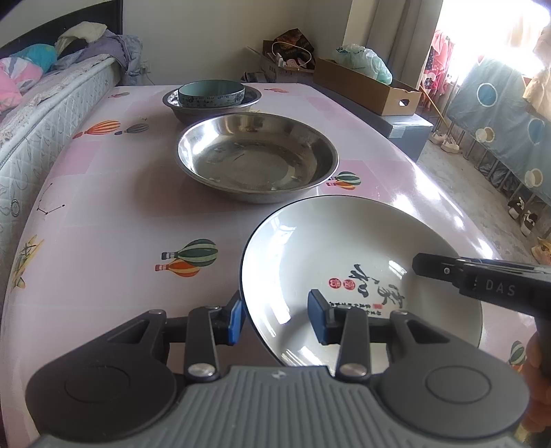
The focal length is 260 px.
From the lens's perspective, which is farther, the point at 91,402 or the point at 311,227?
the point at 311,227

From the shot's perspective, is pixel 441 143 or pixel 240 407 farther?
pixel 441 143

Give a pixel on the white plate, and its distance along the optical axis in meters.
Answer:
(362, 261), 0.202 meters

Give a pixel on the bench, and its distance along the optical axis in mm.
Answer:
[114,220], 227 mm

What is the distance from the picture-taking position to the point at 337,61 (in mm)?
934

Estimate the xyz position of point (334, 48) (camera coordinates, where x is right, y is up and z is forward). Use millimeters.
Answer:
(344, 1127, 1233)

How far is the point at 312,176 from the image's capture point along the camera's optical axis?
1.008 ft

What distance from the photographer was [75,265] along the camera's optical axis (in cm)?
18.3

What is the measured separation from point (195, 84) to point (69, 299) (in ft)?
1.327

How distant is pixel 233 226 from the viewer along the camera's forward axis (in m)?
0.246

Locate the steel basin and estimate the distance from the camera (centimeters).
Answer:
(258,157), 32.9 centimeters

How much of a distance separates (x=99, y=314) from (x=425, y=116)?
271.5 cm

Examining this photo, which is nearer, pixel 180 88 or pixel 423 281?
pixel 423 281

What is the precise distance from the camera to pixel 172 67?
1450 millimetres

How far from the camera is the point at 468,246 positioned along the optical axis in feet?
0.912

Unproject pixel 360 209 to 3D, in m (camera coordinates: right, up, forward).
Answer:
(0.072, 0.022, 0.216)

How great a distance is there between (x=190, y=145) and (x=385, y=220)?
0.234 metres

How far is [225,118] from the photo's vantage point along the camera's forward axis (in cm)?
33.5

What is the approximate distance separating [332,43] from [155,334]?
1713mm

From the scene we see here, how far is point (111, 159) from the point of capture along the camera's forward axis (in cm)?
29.8
